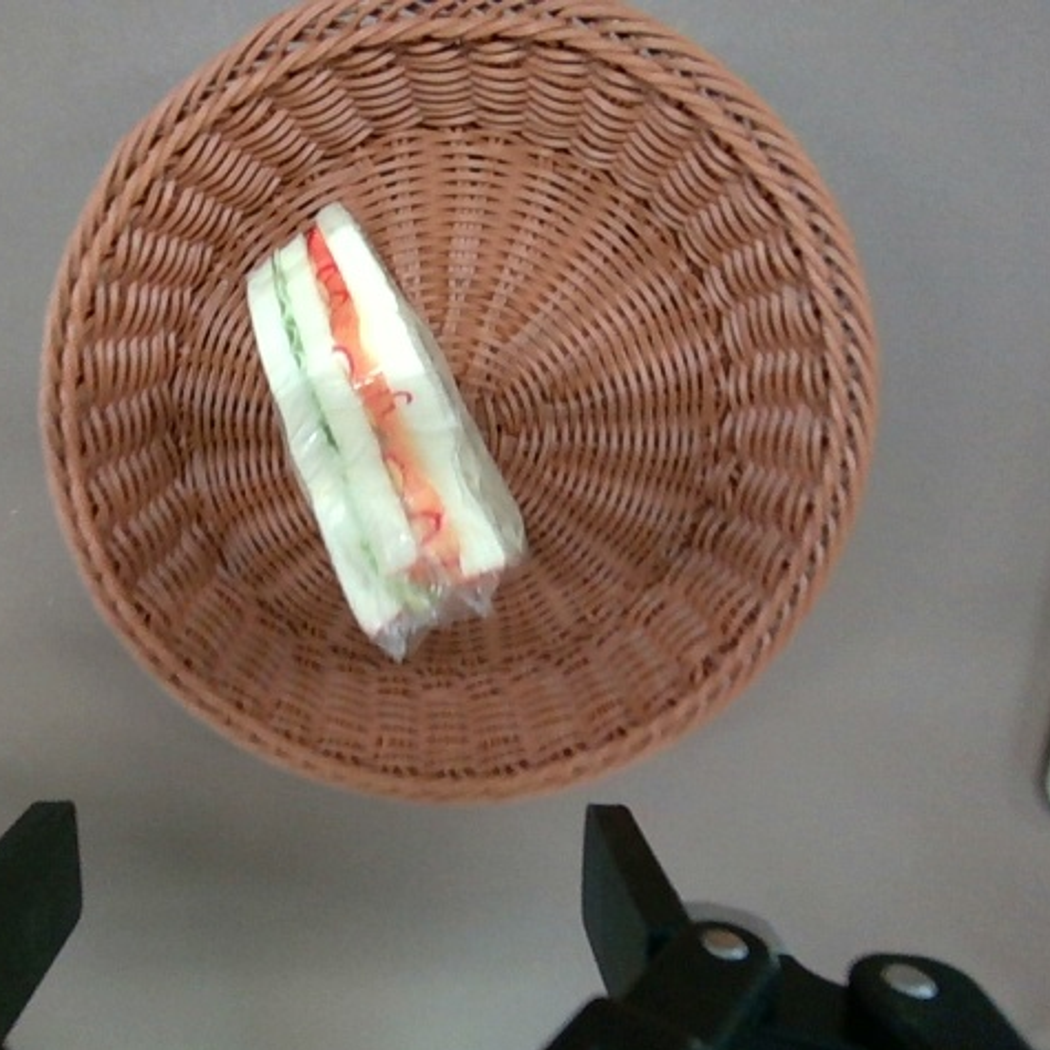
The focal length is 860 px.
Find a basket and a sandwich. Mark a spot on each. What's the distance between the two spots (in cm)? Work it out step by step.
Basket: at (662, 443), depth ~ 34.0 cm
Sandwich: at (379, 443), depth ~ 25.8 cm
Offset in the image plane ~ 11.1 cm
Depth offset = 34.0 - 25.8 = 8.2 cm
Straight-line distance = sqrt(offset in the image plane**2 + depth offset**2) = sqrt(11.1**2 + 8.2**2) = 13.8 cm
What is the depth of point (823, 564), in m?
0.309
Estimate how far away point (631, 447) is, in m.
0.342
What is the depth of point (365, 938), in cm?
44.3
